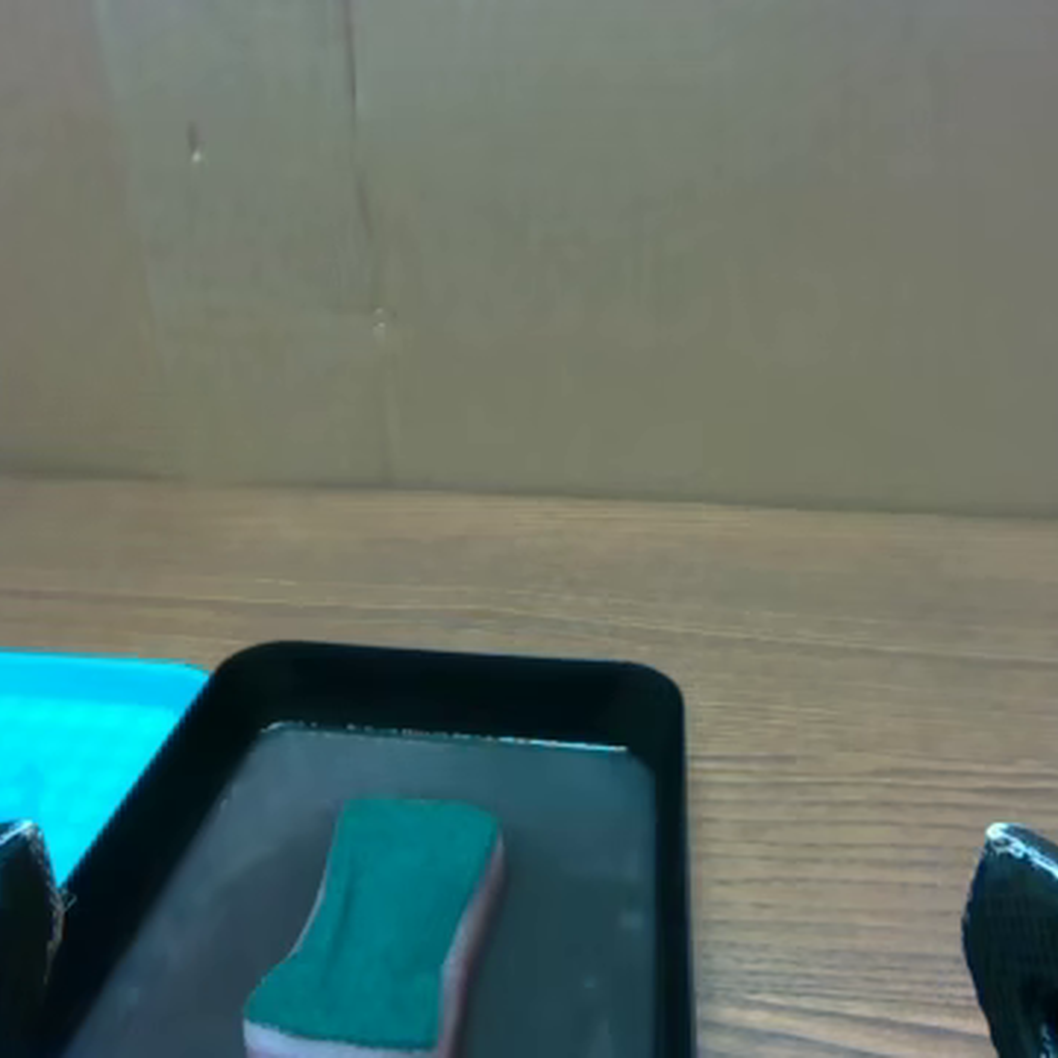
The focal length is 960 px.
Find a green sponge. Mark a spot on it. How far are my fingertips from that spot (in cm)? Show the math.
Where the fingertips would meet: at (503, 875), depth: about 9.5 cm
Green sponge: at (360, 997), depth: about 25.8 cm
Ahead = object depth - fingertip depth = 25.8 - 9.5 = 16.3 cm
Right of the fingertips: about -3.9 cm
Down from the fingertips: about 9.4 cm
Total distance = sqrt(ahead^2 + right^2 + down^2) = sqrt(16.3^2 + (-3.9)^2 + 9.4^2) = 19.2 cm
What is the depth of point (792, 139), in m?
0.519
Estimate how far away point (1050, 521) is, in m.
0.591
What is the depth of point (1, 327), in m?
0.651
